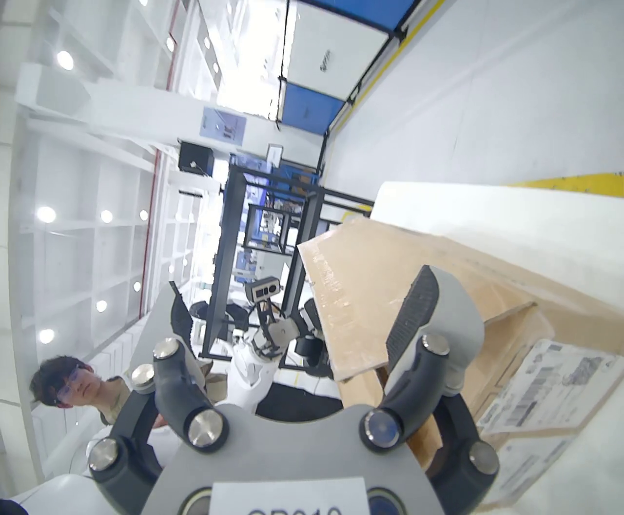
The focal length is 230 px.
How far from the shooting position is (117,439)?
0.06 meters

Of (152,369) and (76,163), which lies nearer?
(152,369)

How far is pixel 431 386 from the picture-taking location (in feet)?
0.21

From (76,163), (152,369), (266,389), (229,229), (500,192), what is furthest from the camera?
(76,163)

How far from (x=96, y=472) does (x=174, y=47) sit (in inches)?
222.35

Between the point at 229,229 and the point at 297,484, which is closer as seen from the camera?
the point at 297,484

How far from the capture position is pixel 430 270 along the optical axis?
0.09 m

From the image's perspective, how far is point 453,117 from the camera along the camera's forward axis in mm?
1271

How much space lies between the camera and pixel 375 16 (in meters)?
1.93

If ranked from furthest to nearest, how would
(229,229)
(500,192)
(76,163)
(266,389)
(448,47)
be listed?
(76,163) → (448,47) → (229,229) → (266,389) → (500,192)

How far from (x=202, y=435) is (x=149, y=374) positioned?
0.03 m

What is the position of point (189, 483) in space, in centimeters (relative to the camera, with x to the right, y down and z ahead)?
(-2.3, 4.8, 4.8)

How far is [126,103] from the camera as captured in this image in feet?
9.93

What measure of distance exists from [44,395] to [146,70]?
456.8 centimetres

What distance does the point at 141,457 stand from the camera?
0.06 m

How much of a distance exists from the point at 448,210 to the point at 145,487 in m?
0.49

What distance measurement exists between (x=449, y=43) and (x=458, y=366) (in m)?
2.20

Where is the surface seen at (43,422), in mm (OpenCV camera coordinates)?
(-3304, 2118, 2788)

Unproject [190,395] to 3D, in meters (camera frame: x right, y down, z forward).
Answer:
(-0.030, 0.038, 0.066)

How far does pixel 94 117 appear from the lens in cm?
297.4

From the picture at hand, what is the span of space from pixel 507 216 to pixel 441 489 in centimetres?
35.9

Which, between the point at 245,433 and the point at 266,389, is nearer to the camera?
the point at 245,433

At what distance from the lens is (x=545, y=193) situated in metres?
0.25
